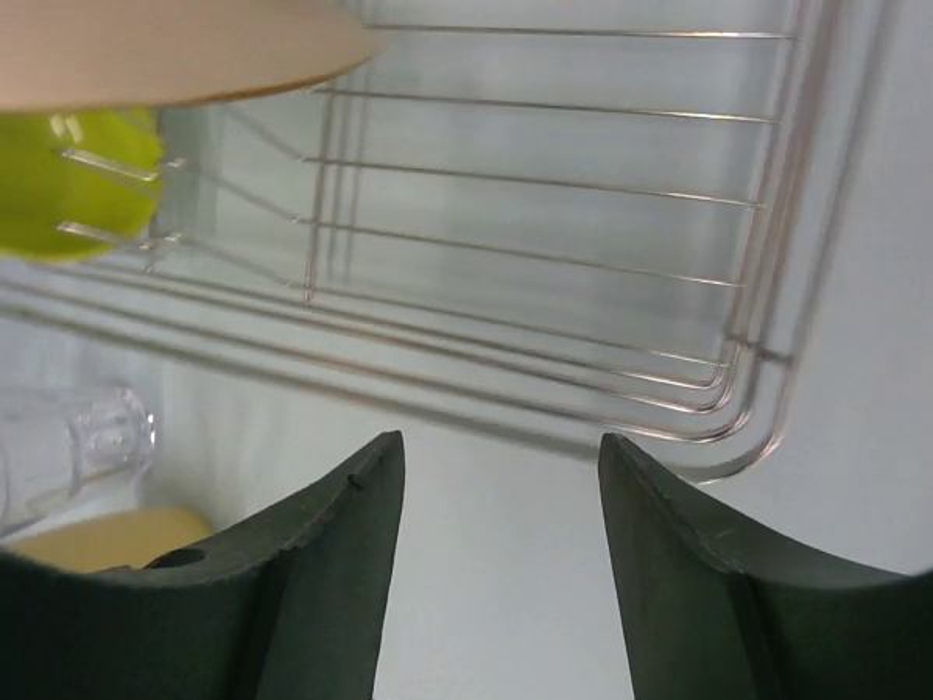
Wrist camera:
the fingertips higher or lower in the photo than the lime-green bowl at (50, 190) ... lower
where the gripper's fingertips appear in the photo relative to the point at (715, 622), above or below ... above
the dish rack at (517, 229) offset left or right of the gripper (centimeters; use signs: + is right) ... 0.7
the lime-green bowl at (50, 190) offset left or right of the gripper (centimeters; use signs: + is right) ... -22.4
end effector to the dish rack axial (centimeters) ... 14.8
